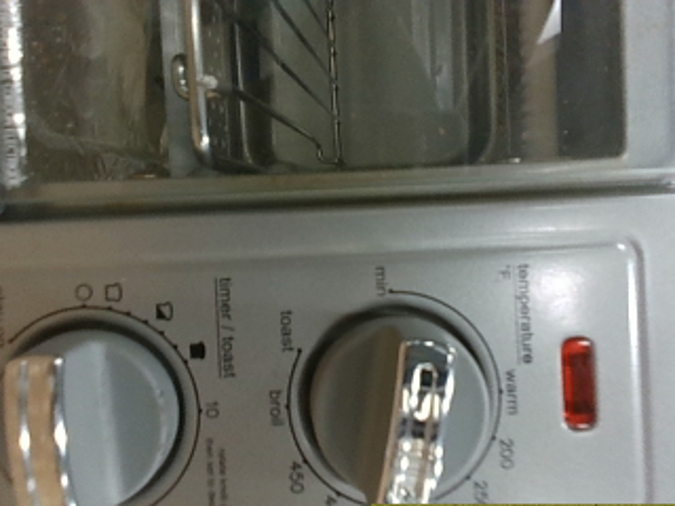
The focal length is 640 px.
Q: How far away from the viewer does the temperature knob located at <412, 405> sit?
a) 5.3 centimetres
b) 22.4 centimetres
c) 10.9 centimetres
A: c)
Q: What is the distance between the camera and the timer knob located at <79, 416>?
a) 7.0 centimetres
b) 11.6 centimetres
c) 4.3 centimetres
A: b)
Q: does the camera sit more than 30 centimetres from the red lamp located at <574, 393>
a) No
b) Yes
A: a)
Q: What's the distance from my viewpoint to pixel <222, 429>?
a) 13.0 centimetres
b) 6.0 centimetres
A: a)
Q: From the camera's point of view, which is nearer: pixel <49, 401> or pixel <188, 184>?
a) pixel <188, 184>
b) pixel <49, 401>
A: b)
Q: What distance is pixel <119, 232> from the camera at?
a) 27.7 centimetres
b) 13.0 centimetres
A: b)
Q: Would you say pixel <285, 355> sits under 8.4 centimetres away from the camera?
a) Yes
b) No
A: b)
